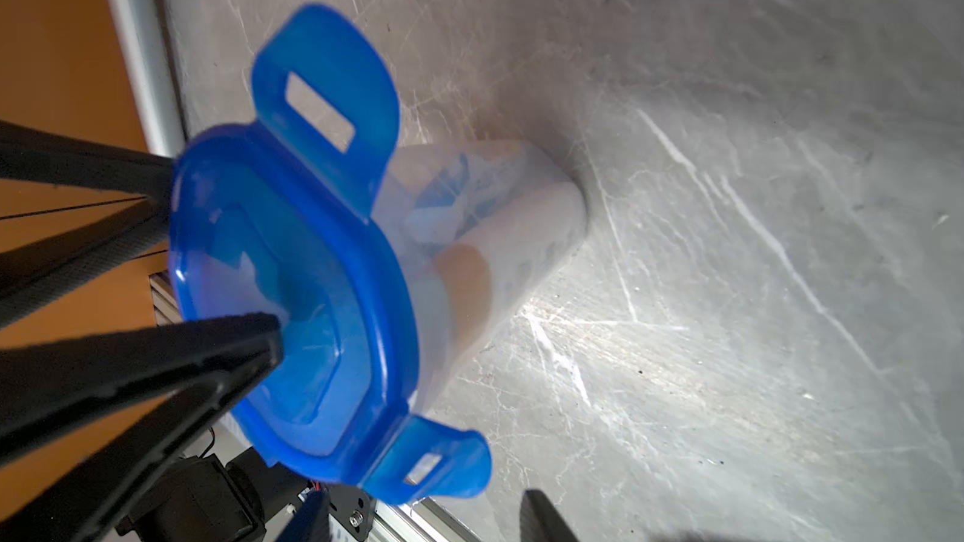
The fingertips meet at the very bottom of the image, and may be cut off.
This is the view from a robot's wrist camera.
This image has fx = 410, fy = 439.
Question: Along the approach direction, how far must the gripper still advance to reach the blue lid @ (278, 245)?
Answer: 21mm

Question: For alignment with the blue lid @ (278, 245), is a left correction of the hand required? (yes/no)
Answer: yes

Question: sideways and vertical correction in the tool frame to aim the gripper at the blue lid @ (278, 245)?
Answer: 33mm to the left; 54mm up

